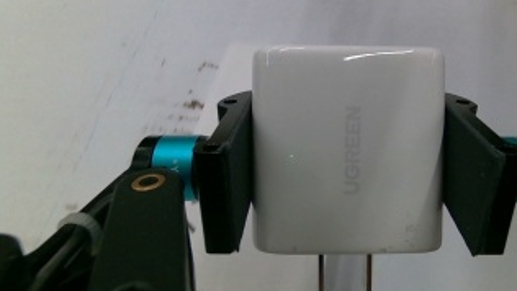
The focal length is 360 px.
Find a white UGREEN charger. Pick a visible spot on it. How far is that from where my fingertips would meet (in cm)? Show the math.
Where the fingertips would meet: pixel (341, 138), depth ≈ 11.4 cm
White UGREEN charger: pixel (347, 100), depth ≈ 7.7 cm
Forward = object depth − fingertip depth = 7.7 − 11.4 = -3.7 cm
Right of the fingertips ≈ -0.2 cm
Down from the fingertips ≈ -1.0 cm
Straight-line distance = √(forward² + right² + down²) = √((-3.7)² + (-0.2)² + (-1.0)²) = 3.8 cm
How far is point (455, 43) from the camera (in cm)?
26.2
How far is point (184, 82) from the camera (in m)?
0.25
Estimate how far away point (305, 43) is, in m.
0.27
